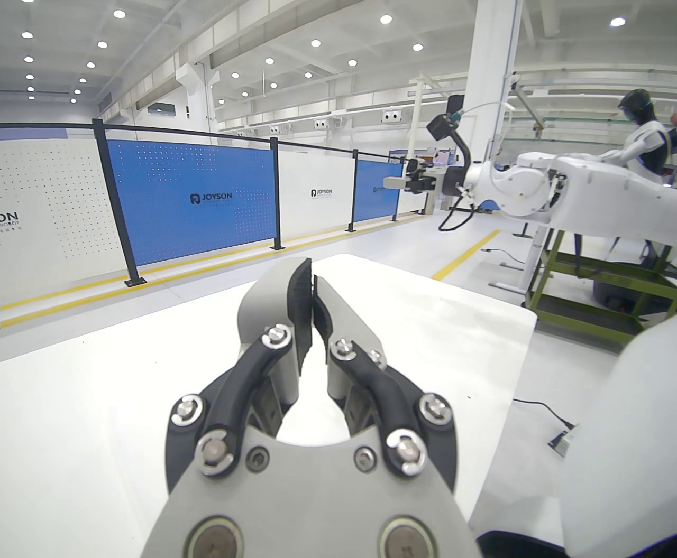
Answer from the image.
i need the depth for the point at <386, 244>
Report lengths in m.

Relative to the camera, the point at <386, 244> sits at a depth of 3.244 m.

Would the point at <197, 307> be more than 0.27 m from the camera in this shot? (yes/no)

yes

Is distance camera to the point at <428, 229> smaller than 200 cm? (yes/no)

no

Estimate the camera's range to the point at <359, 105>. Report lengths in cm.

The point at <359, 105> appears at a camera distance of 562.1 cm.

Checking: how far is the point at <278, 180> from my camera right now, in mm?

The estimated depth of the point at <278, 180> from the camera is 2715 mm.

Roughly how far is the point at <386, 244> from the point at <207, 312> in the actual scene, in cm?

The distance separating the point at <386, 244> and the point at <207, 312> is roughly 297.0 cm.

